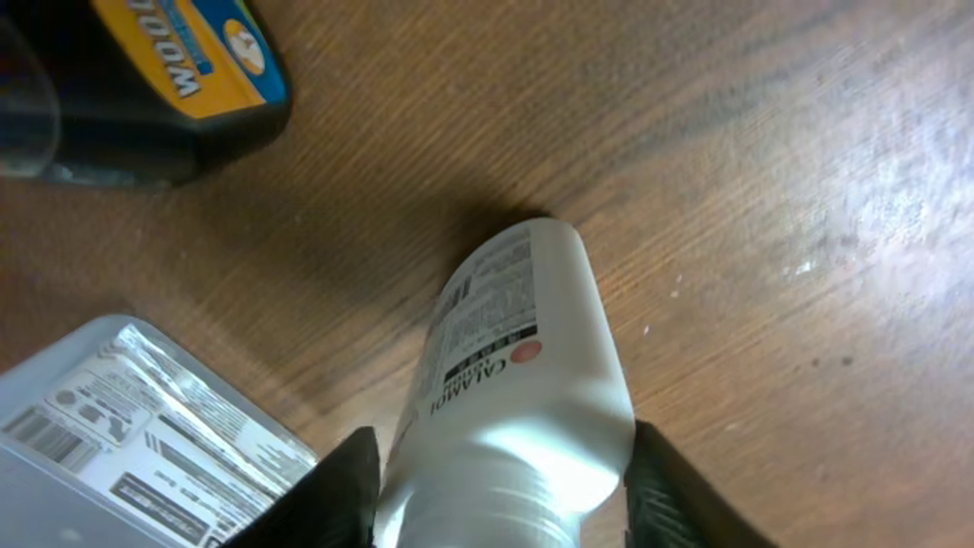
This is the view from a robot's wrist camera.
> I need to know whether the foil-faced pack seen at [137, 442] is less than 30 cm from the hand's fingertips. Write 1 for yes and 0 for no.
1
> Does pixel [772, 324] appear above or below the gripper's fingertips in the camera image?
above
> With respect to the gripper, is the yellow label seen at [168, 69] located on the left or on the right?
left
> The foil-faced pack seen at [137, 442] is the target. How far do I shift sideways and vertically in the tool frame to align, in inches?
left by 4.3 in / down by 1.7 in
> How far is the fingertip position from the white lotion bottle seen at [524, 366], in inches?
about 0.7 in
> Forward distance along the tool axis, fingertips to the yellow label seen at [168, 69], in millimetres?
about 32 mm
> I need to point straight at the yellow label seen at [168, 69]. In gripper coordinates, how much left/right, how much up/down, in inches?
left by 2.4 in / up by 2.7 in
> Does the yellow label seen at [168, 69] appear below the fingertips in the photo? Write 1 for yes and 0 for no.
0
